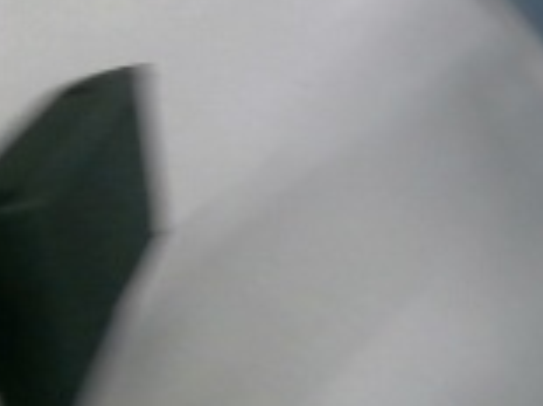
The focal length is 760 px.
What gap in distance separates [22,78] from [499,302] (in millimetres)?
94

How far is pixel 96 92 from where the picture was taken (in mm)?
91

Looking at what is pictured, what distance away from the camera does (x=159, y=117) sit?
0.457 feet

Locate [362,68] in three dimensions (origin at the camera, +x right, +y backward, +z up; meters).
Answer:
(0.018, -0.144, 0.026)

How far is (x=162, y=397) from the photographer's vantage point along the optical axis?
0.12 metres

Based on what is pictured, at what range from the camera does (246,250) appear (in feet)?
0.43

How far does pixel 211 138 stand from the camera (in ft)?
0.46

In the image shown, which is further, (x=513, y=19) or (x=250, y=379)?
(x=513, y=19)

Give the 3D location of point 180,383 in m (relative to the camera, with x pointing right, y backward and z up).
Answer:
(-0.014, -0.126, -0.028)

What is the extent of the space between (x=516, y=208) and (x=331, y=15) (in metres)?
0.05

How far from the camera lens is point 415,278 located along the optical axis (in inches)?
5.22

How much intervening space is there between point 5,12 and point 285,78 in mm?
53

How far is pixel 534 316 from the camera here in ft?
0.43

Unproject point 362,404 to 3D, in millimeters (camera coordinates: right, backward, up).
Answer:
(15, -126, -33)

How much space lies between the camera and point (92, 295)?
0.270 feet

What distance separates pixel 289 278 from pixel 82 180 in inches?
2.32

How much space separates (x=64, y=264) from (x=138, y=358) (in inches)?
2.15

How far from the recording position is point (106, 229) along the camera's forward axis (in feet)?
0.28

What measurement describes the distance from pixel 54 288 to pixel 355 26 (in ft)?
0.30
